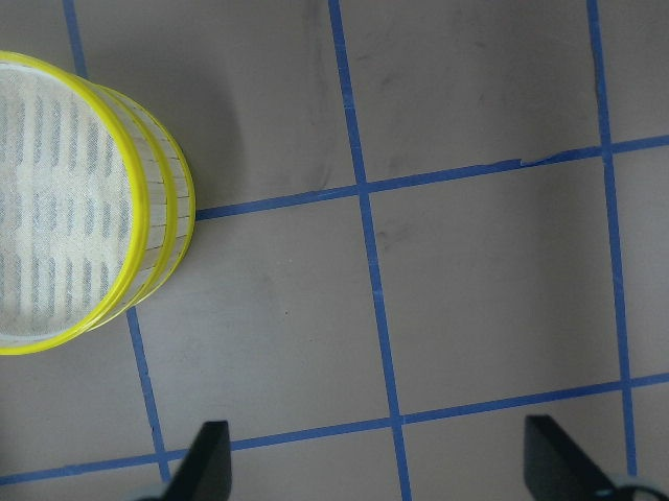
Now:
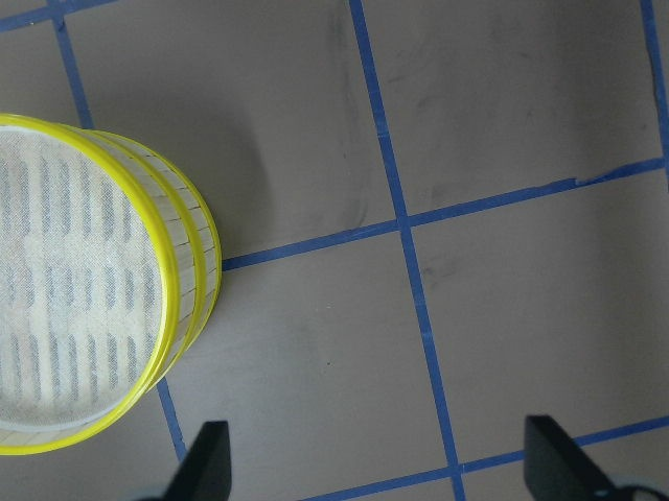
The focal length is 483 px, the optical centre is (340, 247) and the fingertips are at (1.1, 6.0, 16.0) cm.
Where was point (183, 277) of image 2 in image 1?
[153, 210]
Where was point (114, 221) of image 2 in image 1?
[97, 158]
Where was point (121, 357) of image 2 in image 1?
[95, 280]
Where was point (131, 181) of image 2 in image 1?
[115, 121]
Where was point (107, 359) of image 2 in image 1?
[82, 281]
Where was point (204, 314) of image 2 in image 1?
[174, 255]
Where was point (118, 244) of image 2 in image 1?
[99, 178]
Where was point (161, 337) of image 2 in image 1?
[128, 262]
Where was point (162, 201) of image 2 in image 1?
[141, 142]
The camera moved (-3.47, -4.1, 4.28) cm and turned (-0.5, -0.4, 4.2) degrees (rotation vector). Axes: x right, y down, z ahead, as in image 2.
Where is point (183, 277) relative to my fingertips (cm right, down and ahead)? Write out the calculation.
Match in image 1: (153, 210)
Lens distortion: small
Without the rotation = (153, 210) rotated by (0.5, 0.4, -4.2) degrees = (154, 220)
Shift in y = 220 - 277 = -57 px
Pixels from centre = 220 - 247 = -27 px
Depth = (focal length * move down - pixels from centre * move ahead) / shift = (483 * (-4.1) - (-27) * 4.28) / (-57) = (-1980.3 - (-115.56)) / (-57) = -1864.74 / (-57) = 32.7 cm
Right of the camera = (x - centre x) * depth / focal length = (183 - 340) * 32.7 / 483 = -10.6 cm
Down from the camera = (y - centre y) * depth / focal length = (277 - 247) * 32.7 / 483 = 2.0 cm
From the fingertips = (right, down, depth) - fingertips = (-10.6, 2.0, 32.7) - (1.1, 6.0, 16.0) = (-11.7, -4.0, 16.7) cm
Is that point where the fingertips would close? no
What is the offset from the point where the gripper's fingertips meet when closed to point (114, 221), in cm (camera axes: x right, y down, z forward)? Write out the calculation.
Match in image 1: (97, 158)
Lens distortion: small
Without the rotation = (97, 158) rotated by (0.5, 0.4, -4.2) degrees = (95, 172)
Shift in y = 172 - 221 = -49 px
Pixels from centre = 172 - 247 = -75 px
Depth = (focal length * move down - pixels from centre * move ahead) / shift = (483 * (-4.1) - (-75) * 4.28) / (-49) = (-1980.3 - (-321)) / (-49) = -1659.3 / (-49) = 33.9 cm
Right of the camera = (x - centre x) * depth / focal length = (114 - 340) * 33.9 / 483 = -15.9 cm
Down from the camera = (y - centre y) * depth / focal length = (221 - 247) * 33.9 / 483 = -1.8 cm
From the fingertips = (right, down, depth) - fingertips = (-15.9, -1.8, 33.9) - (1.1, 6.0, 16.0) = (-17.0, -7.8, 17.9) cm
Is that point where the fingertips would close? no
